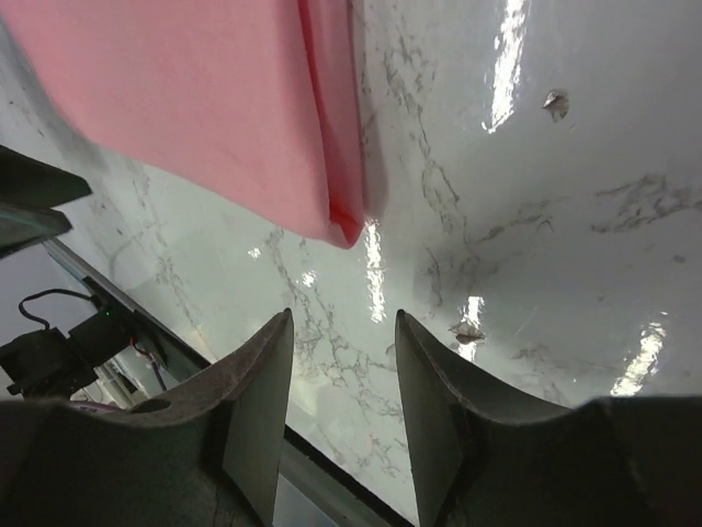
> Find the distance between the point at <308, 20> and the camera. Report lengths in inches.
Approximately 4.3in
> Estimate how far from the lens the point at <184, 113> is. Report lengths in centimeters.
Approximately 16.2cm
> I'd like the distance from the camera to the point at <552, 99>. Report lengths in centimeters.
Approximately 9.0cm
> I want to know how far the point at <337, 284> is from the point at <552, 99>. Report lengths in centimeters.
Approximately 11.8cm
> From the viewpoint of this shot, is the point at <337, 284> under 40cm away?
Yep
